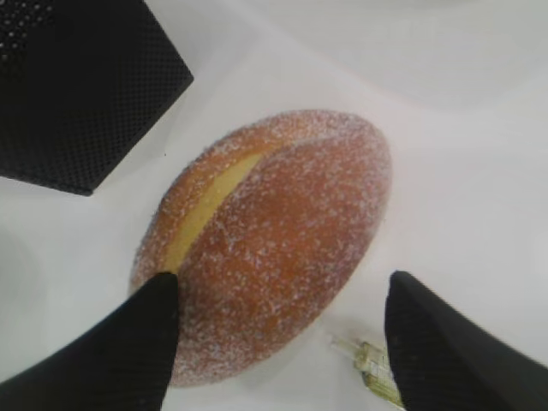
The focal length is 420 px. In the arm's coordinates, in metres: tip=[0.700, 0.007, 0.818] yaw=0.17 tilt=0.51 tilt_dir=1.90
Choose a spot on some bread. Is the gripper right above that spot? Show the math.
Bread: pixel (275, 249)
Spot straight below the gripper: (282, 302)
Offset right in the picture ≈ -0.001 m
Offset up in the picture ≈ 0.015 m
Picture right, in the arm's axes = (cos(yaw), sin(yaw)) = (cos(0.17), sin(0.17)) = (0.986, 0.169)
Picture up, in the arm's axes = (-sin(yaw), cos(yaw)) = (-0.169, 0.986)
Move = offset right · picture right + offset up · picture up = -0.001 · (0.986, 0.169) + 0.015 · (-0.169, 0.986) = (-0.004, 0.015) m
New position = tip + move = (0.700, 0.007) + (-0.004, 0.015) = (0.696, 0.022) m
Length of the move = √((-0.004)² + 0.015²) = 0.016 m
Lined up (within 0.02 m)? 0.016 < 0.02, so yes
